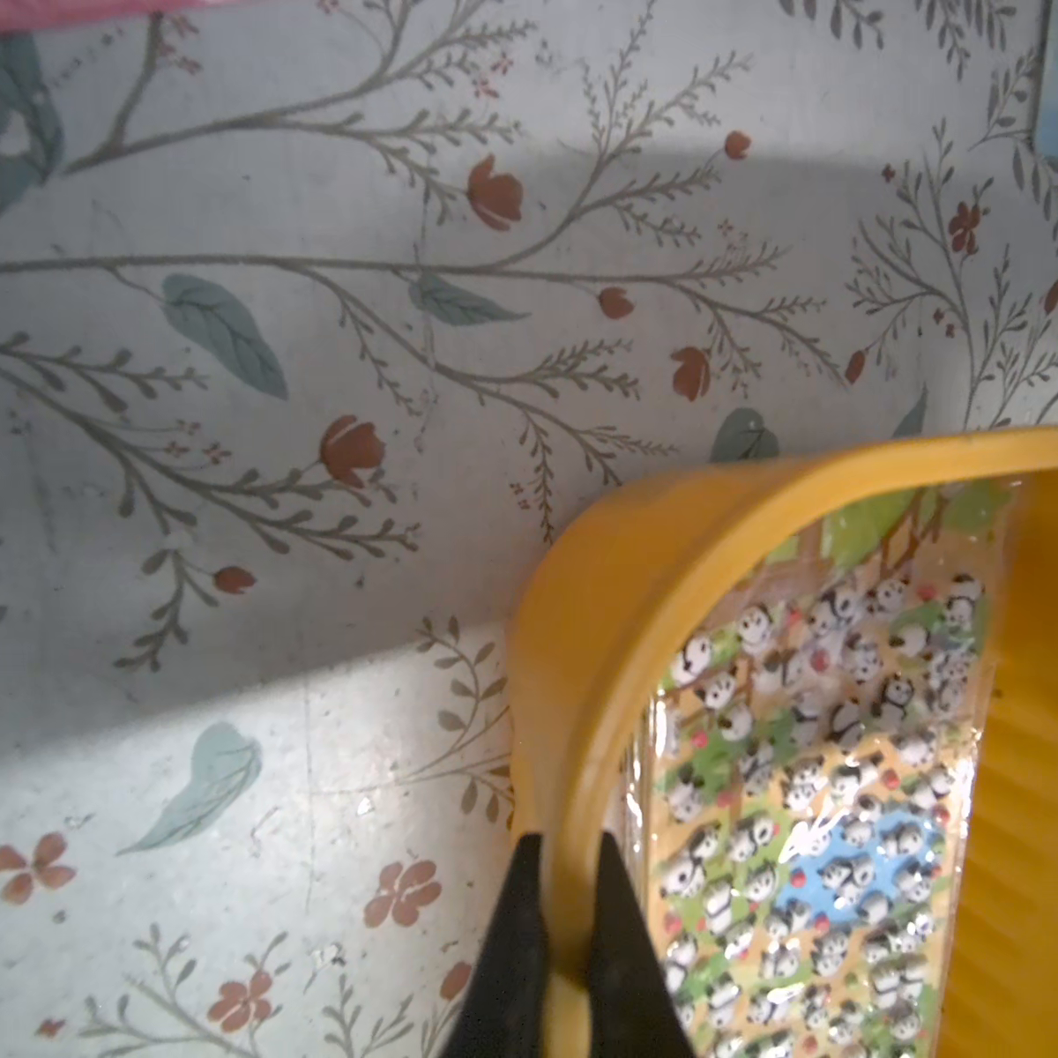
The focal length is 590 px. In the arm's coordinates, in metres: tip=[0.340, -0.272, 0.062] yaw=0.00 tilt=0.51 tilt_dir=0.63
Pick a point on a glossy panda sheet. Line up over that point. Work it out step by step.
Glossy panda sheet: at (800, 765)
Spot straight below the gripper: (484, 736)
Gap right in the image ≈ 0.064 m
Gap up in the image ≈ -0.005 m
Image right, in the arm's axes = (cos(yaw), sin(yaw)) = (cos(0.00), sin(0.00)) = (1.000, 0.000)
Image up, in the arm's axes = (-sin(yaw), cos(yaw)) = (0.000, 1.000)
Move = gap right × image right + gap up × image up = 0.064 × (1.000, 0.000) + (-0.005) × (0.000, 1.000) = (0.064, -0.005) m
Target = tip + move = (0.340, -0.272) + (0.064, -0.005) = (0.404, -0.277) m
Length of the move = √(0.064² + (-0.005)²) = 0.064 m
Lined up already (within 0.02 m)? 0.064 ≥ 0.02, so no
